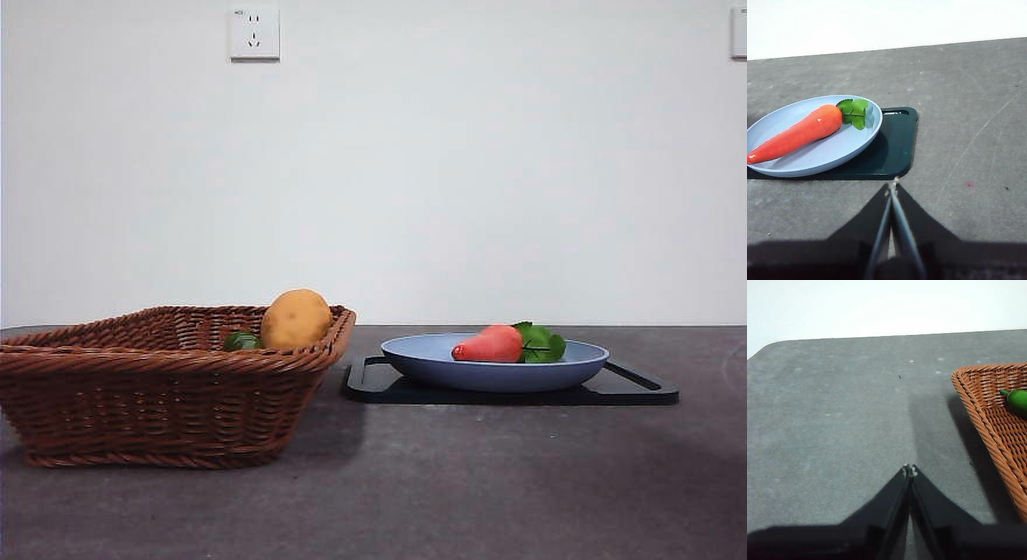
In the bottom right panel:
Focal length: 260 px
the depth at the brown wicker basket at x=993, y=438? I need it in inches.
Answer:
9.2
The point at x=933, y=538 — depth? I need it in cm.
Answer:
7.3
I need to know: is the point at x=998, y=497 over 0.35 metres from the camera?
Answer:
no
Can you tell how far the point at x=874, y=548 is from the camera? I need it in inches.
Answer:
2.4
